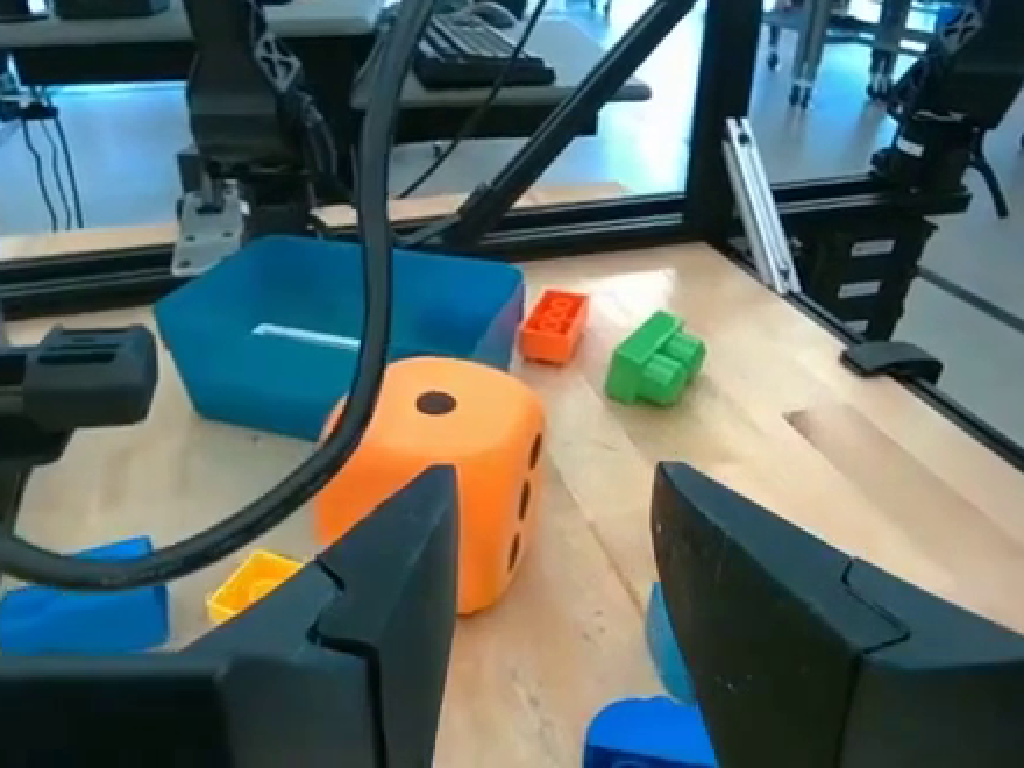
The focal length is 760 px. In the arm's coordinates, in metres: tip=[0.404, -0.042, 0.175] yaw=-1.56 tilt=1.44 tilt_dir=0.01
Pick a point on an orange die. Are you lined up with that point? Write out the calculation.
Orange die: pixel (478, 448)
Where the gripper would land, going straight down: below the picture
Gap right in the picture ~ -0.012 m
Gap up in the picture ~ 0.144 m
Picture right, in the arm's axes = (cos(yaw), sin(yaw)) = (cos(-1.56), sin(-1.56)) = (0.011, -1.000)
Picture up, in the arm's axes = (-sin(yaw), cos(yaw)) = (1.000, 0.011)
Move = gap right * picture right + gap up * picture up = -0.012 * (0.011, -1.000) + 0.144 * (1.000, 0.011) = (0.144, 0.014) m
Target = tip + move = (0.404, -0.042) + (0.144, 0.014) = (0.548, -0.028) m
Length of the move = sqrt(0.144**2 + 0.014**2) = 0.145 m
Lined up (within 0.02 m)? 0.145 >= 0.02, so no
